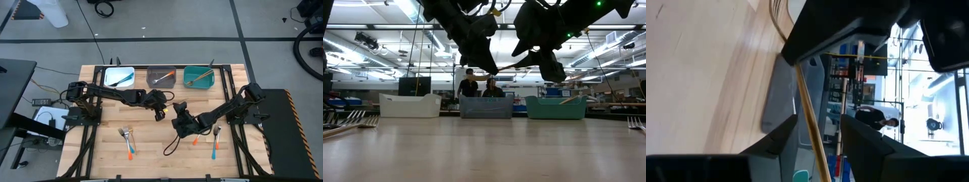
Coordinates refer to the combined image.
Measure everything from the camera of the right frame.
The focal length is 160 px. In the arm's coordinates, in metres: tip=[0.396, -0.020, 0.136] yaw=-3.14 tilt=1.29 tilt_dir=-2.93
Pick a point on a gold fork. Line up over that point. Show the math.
Gold fork: at (810, 119)
Spot straight below the gripper: (808, 118)
Error right in the image ≈ 0.002 m
Error up in the image ≈ -0.001 m
Image right, in the arm's axes = (cos(yaw), sin(yaw)) = (cos(-3.14), sin(-3.14)) = (-1.000, -0.002)
Image up, in the arm's axes = (-sin(yaw), cos(yaw)) = (0.002, -1.000)
Move = error right · image right + error up · image up = 0.002 · (-1.000, -0.002) + (-0.001) · (0.002, -1.000) = (-0.002, 0.001) m
Target = tip + move = (0.396, -0.020) + (-0.002, 0.001) = (0.394, -0.019) m
Distance to move = √((-0.002)² + 0.001²) = 0.002 m
Lined up to begin with (within 0.02 m)? 0.002 < 0.02, so yes
